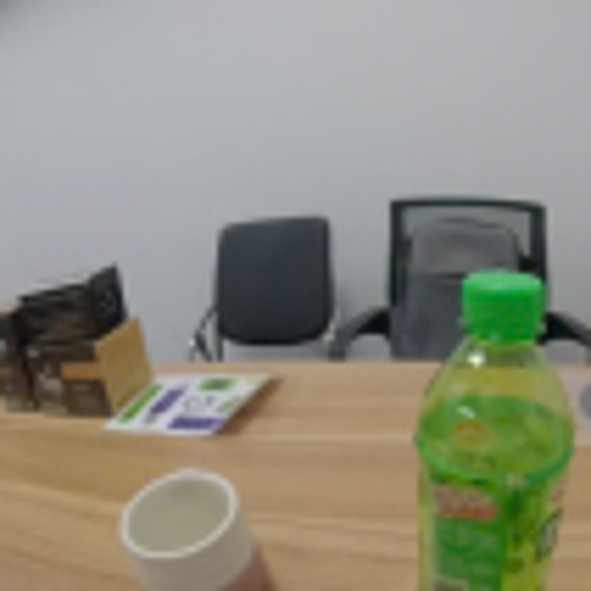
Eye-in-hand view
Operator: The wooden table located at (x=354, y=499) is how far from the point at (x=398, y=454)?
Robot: I get 7.1cm.
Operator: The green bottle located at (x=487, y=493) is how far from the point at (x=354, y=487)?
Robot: I get 23.3cm.
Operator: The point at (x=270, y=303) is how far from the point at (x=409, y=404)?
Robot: I get 100.6cm.
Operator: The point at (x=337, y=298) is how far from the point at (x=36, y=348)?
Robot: I get 122.8cm.
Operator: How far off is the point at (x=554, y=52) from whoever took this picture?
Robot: Around 130.4cm.
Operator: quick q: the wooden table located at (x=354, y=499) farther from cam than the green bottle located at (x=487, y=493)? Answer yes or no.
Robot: Yes.
